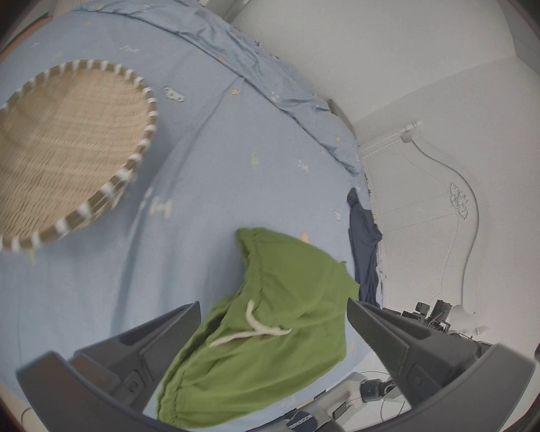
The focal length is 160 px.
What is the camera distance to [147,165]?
0.671 ft

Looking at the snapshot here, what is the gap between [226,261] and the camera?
0.827 feet

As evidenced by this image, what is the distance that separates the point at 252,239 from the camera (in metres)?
0.269

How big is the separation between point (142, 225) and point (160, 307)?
0.111 m

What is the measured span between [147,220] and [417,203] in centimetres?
120.4

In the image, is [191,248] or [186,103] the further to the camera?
[186,103]

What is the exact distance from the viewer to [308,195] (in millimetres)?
471

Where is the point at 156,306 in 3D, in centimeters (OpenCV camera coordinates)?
(-14.8, 11.5, 16.5)

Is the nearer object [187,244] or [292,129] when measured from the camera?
[187,244]

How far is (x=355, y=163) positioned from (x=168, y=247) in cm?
93.4

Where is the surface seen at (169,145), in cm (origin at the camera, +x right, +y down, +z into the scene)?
(-16.9, -12.0, 23.6)

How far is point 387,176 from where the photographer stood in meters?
0.983

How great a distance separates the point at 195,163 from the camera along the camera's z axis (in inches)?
10.28

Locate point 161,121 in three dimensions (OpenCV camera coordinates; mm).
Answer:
(-194, -170, 233)

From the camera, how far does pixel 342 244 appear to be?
1.765 ft

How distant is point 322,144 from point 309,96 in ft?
0.759

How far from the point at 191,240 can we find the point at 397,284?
1.027 meters

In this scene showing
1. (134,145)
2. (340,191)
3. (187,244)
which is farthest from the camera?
(340,191)

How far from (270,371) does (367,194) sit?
1.084m

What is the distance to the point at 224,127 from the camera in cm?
32.9

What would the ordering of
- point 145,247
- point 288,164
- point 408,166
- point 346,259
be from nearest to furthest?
point 145,247
point 288,164
point 346,259
point 408,166

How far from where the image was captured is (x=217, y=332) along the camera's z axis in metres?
0.166

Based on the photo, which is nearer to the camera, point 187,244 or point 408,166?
point 187,244
